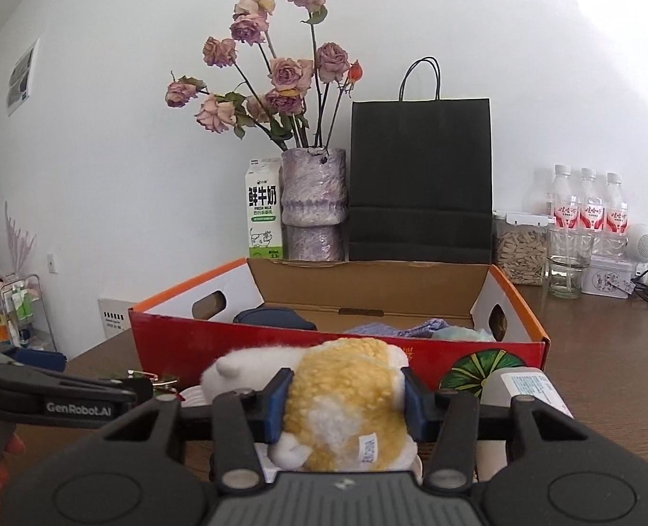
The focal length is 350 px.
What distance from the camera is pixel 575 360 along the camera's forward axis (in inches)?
11.42

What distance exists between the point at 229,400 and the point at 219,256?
2.813 ft

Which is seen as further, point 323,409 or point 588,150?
point 588,150

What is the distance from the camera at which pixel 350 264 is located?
0.45 m

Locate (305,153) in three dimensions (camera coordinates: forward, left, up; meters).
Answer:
(0.639, 0.036, 0.206)

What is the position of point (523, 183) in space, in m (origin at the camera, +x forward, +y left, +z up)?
(0.624, -0.402, 0.171)

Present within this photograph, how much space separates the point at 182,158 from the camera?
88.8 centimetres

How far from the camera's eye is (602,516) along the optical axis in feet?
0.10

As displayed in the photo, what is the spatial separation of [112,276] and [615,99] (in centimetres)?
153.8

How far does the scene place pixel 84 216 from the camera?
3.590 feet

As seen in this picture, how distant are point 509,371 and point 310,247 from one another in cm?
54.6

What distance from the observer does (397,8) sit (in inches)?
24.59

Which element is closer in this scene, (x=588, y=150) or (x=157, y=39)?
(x=588, y=150)

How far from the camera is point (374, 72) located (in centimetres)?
67.7

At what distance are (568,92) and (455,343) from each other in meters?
0.69

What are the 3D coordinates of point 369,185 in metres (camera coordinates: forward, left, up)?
(0.629, -0.081, 0.141)

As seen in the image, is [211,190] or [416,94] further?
[211,190]

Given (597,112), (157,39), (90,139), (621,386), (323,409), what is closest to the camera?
(323,409)

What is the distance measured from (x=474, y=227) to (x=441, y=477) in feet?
1.89

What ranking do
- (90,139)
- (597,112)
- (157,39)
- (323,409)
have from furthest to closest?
(90,139), (157,39), (597,112), (323,409)

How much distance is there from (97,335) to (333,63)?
131.6 cm

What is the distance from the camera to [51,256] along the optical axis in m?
1.24

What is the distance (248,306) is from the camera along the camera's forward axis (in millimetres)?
463
